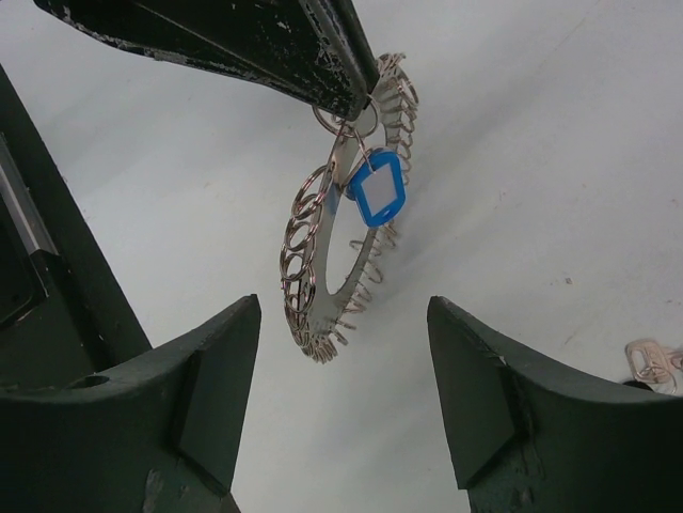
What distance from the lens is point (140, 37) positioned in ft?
0.377

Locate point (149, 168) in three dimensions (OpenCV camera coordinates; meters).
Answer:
(-0.159, -0.074, 0.336)

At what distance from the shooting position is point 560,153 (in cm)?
28.6

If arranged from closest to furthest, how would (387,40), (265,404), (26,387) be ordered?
(265,404) < (26,387) < (387,40)

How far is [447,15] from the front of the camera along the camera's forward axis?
1.098ft

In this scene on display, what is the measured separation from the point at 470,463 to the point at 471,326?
34mm

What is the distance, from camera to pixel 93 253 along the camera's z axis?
1.068ft

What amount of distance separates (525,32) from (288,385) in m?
0.314

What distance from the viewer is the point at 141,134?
34.8cm

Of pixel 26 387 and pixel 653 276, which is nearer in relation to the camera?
pixel 653 276

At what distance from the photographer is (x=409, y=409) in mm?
253

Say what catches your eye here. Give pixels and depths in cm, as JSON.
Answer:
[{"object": "blue-tagged key", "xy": [377, 189], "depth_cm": 15.6}]

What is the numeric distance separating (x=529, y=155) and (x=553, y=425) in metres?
0.266

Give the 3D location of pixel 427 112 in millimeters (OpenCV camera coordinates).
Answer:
(61, -109, 311)

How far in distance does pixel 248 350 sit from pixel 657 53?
1.149 feet

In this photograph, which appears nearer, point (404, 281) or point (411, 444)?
point (411, 444)

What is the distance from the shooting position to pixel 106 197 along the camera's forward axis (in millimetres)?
335

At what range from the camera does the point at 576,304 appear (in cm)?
25.6
